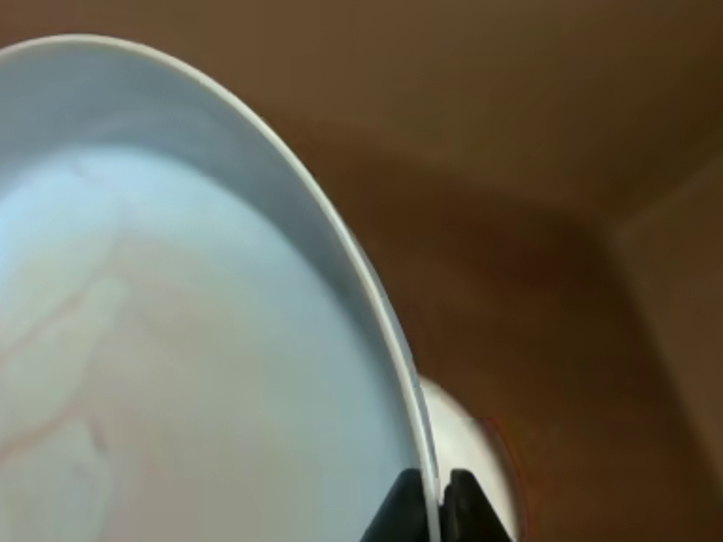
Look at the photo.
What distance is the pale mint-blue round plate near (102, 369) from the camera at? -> about 137 mm
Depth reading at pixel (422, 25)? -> about 519 mm
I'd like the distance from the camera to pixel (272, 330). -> about 117 mm
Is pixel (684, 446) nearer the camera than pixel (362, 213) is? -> no
